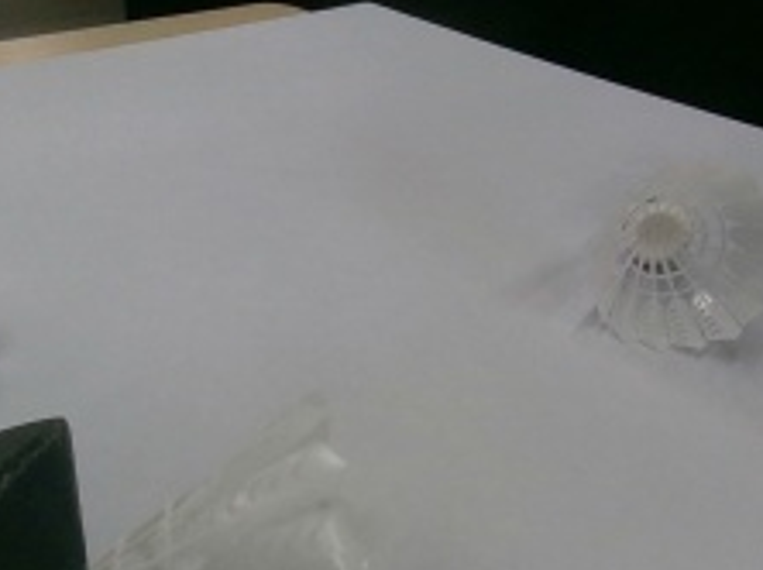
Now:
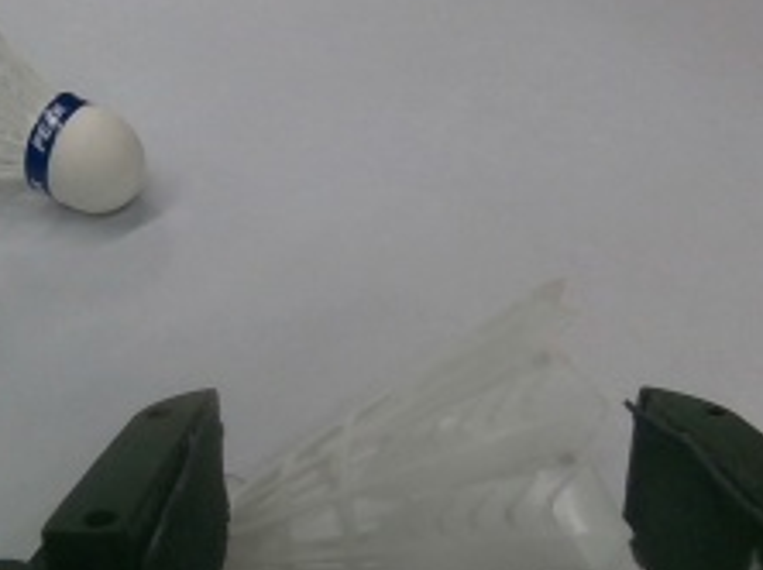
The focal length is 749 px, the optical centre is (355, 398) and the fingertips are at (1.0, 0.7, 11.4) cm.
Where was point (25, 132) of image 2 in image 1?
out of view
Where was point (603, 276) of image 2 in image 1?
[371, 398]
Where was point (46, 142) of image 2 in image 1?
out of view
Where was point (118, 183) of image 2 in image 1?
out of view
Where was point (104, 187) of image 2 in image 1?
out of view
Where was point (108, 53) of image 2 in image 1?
out of view
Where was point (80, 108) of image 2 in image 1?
out of view
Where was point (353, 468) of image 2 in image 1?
[170, 539]
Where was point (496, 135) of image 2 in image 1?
[280, 295]
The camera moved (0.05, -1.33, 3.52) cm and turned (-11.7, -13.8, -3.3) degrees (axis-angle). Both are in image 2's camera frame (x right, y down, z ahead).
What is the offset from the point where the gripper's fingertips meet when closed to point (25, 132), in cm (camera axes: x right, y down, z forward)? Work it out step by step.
Match in image 1: out of view, so can't triangulate
Estimated depth ~ 17.6 cm
Right of the camera = (x - centre x) * depth / focal length = (25 - 355) * 17.6 / 749 = -7.8 cm
Down from the camera = (y - centre y) * depth / focal length = (132 - 398) * 17.6 / 749 = -6.3 cm
Offset = (right, down, depth) - fingertips = (-7.8, -6.3, 17.6) - (1.0, 0.7, 11.4) = (-8.8, -7.0, 6.2) cm
Between the fingers? no
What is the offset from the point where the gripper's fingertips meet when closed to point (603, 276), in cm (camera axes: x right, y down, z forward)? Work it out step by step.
Match in image 1: (371, 398)
Lens distortion: small
With the camera's turn undone = (371, 398) rotated by (11.7, 13.8, 3.3) degrees = (564, 246)
Parallax in x = 564 - 603 = -39 px
Pixels from centre = 564 - 355 = 209 px
Depth = (focal length * move right - pixels from centre * move ahead) / parallax = (749 * 0.05 - 209 * 3.52) / (-39) = (37.45 - 735.68) / (-39) = -698.23 / (-39) = 17.9 cm
Right of the camera = (x - centre x) * depth / focal length = (603 - 355) * 17.9 / 749 = 5.9 cm
Down from the camera = (y - centre y) * depth / focal length = (276 - 398) * 17.9 / 749 = -2.9 cm
Offset = (right, down, depth) - fingertips = (5.9, -2.9, 17.9) - (1.0, 0.7, 11.4) = (4.9, -3.6, 6.5) cm
Between the fingers? no
